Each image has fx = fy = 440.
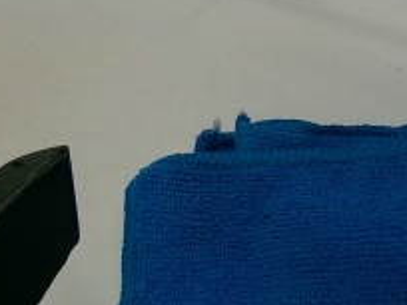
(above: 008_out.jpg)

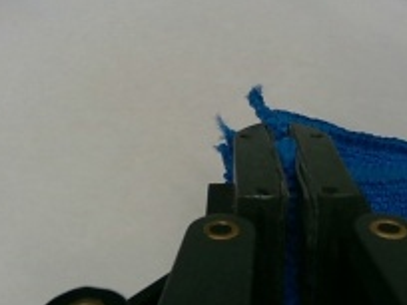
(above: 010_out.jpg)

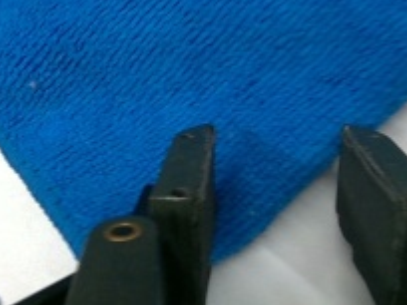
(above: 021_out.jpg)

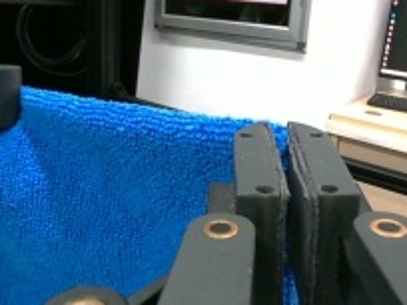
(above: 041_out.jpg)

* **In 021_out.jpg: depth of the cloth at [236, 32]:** 11.7 cm
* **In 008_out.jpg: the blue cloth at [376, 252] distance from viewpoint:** 13.8 cm
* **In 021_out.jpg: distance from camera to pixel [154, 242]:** 6.5 cm
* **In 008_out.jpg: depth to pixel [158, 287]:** 15.0 cm
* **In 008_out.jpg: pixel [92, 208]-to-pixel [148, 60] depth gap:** 4.6 cm
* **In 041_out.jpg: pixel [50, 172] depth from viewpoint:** 17.7 cm
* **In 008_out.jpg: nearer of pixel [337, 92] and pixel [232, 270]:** pixel [232, 270]
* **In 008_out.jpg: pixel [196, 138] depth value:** 18.8 cm
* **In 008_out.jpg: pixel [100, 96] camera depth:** 22.0 cm
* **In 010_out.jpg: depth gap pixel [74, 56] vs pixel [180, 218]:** 6.2 cm
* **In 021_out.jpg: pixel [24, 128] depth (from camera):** 12.5 cm
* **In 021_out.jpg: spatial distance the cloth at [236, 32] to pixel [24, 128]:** 6.5 cm
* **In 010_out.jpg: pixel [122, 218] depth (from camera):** 17.4 cm
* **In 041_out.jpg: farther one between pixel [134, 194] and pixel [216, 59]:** pixel [216, 59]
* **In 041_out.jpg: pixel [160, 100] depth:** 176.0 cm
